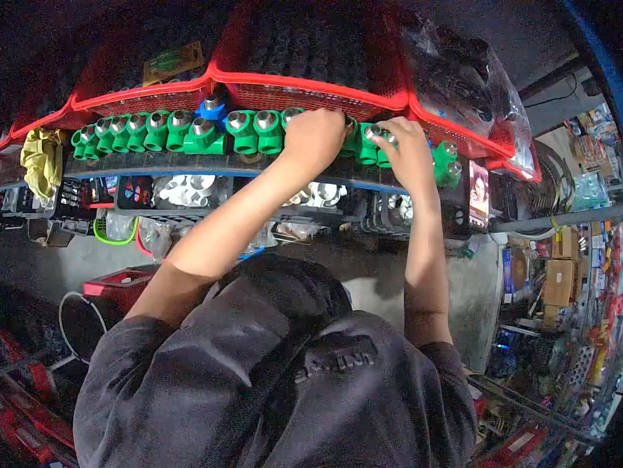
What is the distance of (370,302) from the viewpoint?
1357 millimetres

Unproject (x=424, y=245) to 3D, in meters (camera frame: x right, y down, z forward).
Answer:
(0.162, 0.015, 0.317)

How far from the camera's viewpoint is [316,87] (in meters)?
0.255

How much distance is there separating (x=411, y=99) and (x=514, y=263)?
2.090 metres

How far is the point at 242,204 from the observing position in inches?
10.39

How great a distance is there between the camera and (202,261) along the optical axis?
0.262m

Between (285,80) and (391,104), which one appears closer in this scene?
(285,80)

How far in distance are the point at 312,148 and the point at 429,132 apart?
0.266 metres

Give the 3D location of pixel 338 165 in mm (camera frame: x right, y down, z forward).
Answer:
(45, -111, 378)

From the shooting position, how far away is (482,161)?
0.437 m

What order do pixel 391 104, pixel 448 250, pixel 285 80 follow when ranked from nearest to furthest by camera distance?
pixel 285 80 < pixel 391 104 < pixel 448 250

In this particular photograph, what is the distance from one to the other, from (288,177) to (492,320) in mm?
2266

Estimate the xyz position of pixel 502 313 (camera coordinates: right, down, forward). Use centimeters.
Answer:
(178.3, 69.6, 158.8)

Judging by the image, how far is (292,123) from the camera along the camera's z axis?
26.3 cm

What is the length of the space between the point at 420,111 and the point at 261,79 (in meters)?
0.222

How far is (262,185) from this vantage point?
264 millimetres

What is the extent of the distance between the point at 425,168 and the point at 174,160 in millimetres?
379

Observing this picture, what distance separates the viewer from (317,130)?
258mm

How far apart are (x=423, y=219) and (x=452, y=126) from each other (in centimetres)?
15.8

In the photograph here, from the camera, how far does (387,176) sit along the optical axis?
1.292 feet

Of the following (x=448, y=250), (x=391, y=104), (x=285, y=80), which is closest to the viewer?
(x=285, y=80)

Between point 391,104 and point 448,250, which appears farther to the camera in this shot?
point 448,250
